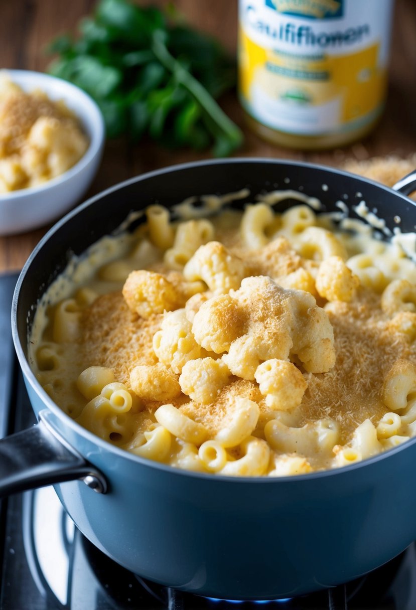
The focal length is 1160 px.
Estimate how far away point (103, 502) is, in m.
0.49
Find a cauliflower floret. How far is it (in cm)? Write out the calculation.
Position in the image: (265, 327)
Endpoints: (193, 319), (332, 335)
Size in pixels = sqrt((332 - 193)**2 + (335 - 319)**2) = 140 px
Physical size ~ 6.5 cm
Distance from the camera = focal length * physical size / size in pixels = 1160 * 6.5 / 140 = 53.9 cm
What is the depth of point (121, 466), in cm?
46.8
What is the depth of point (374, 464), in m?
0.46
